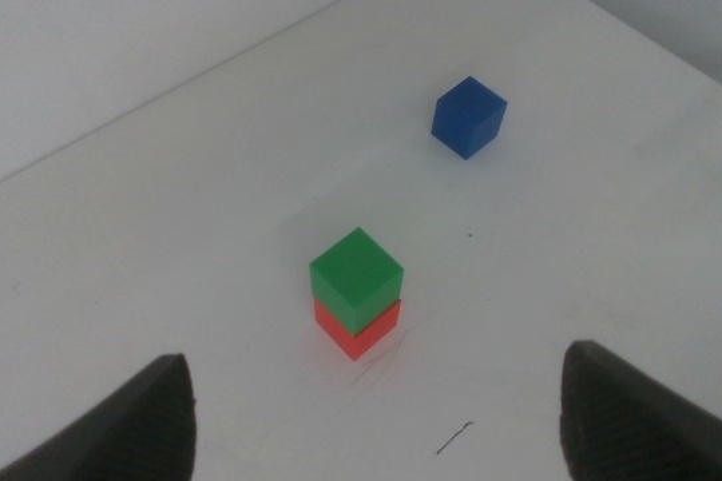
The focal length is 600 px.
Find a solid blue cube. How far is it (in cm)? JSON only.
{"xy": [471, 107], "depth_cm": 60.8}
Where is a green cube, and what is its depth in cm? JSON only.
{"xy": [357, 274], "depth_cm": 43.4}
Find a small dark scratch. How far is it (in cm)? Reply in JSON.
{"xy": [471, 422], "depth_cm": 49.1}
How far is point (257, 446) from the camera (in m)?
0.481
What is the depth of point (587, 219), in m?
0.595
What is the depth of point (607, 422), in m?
0.099
